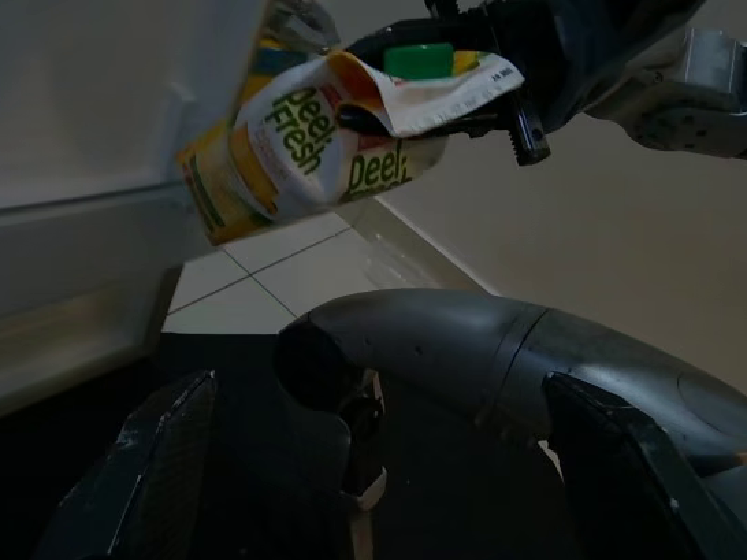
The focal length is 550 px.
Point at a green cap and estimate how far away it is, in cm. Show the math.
Pixel: (412, 62)
Edge pixels: (385, 62), (452, 62)
Apparent size = 452 - 385 = 67 px
True size: about 2.9 cm
Depth = focal length * true size / apparent size = 550 * 2.9 / 67 = 23.8 cm
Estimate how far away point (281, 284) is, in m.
1.029
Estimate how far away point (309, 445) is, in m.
0.583
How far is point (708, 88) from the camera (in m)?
0.308
